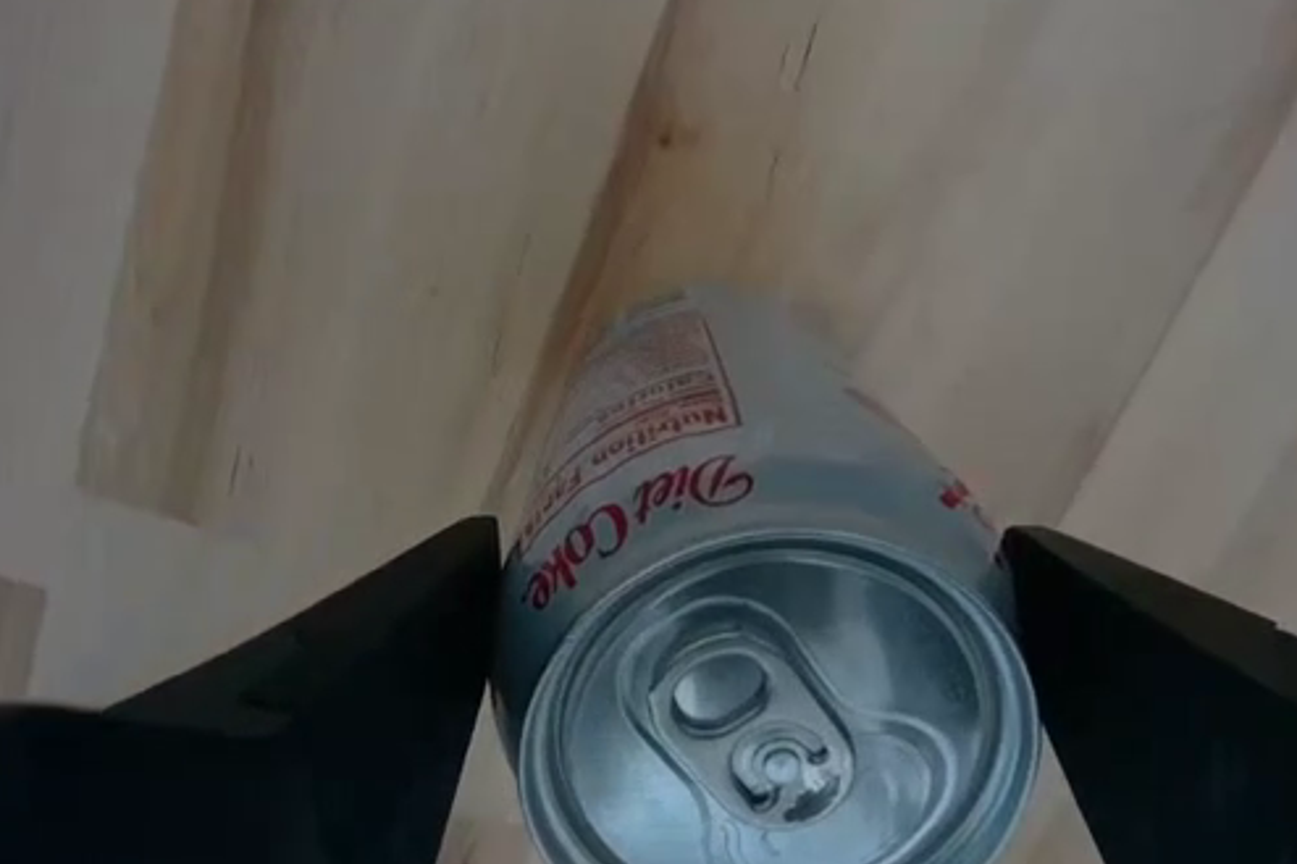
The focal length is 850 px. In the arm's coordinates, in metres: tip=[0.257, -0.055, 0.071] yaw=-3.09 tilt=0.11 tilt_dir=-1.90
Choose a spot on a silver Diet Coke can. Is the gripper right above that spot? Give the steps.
Silver Diet Coke can: pixel (770, 726)
Where the gripper would land: (774, 568)
Offset right in the image ≈ -0.002 m
Offset up in the image ≈ -0.009 m
Image right, in the arm's axes = (cos(yaw), sin(yaw)) = (cos(-3.09), sin(-3.09)) = (-0.999, -0.052)
Image up, in the arm's axes = (-sin(yaw), cos(yaw)) = (0.052, -0.999)
Move = offset right * image right + offset up * image up = -0.002 * (-0.999, -0.052) + (-0.009) * (0.052, -0.999) = (0.002, 0.009) m
Target = tip + move = (0.257, -0.055) + (0.002, 0.009) = (0.259, -0.046) m
Length of the move = sqrt(0.002^2 + 0.009^2) = 0.009 m
Lined up (within 0.02 m)? 0.009 < 0.02, so yes
